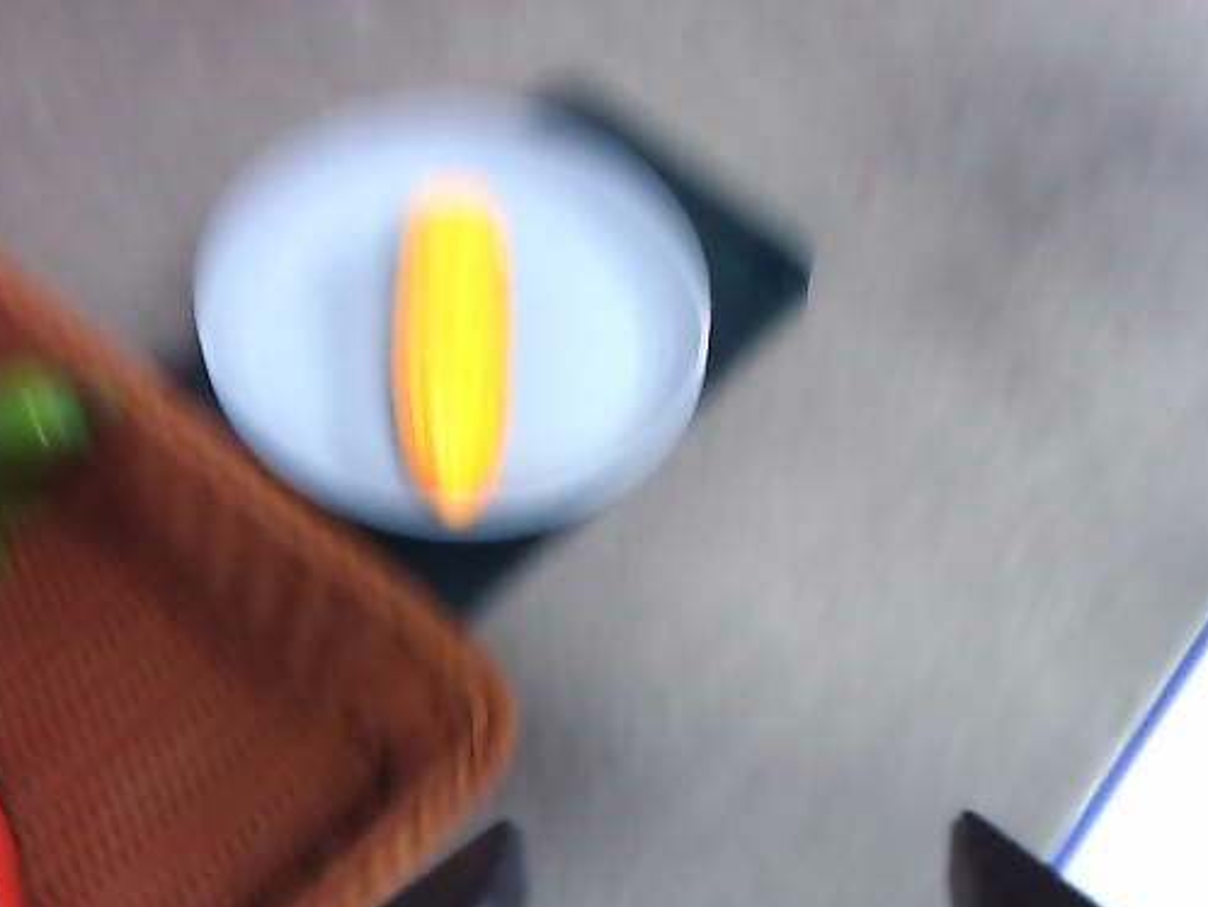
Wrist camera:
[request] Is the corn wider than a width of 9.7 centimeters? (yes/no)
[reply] No
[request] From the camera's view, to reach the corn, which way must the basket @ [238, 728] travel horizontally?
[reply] Right
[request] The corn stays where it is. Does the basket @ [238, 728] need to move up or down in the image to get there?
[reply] Up
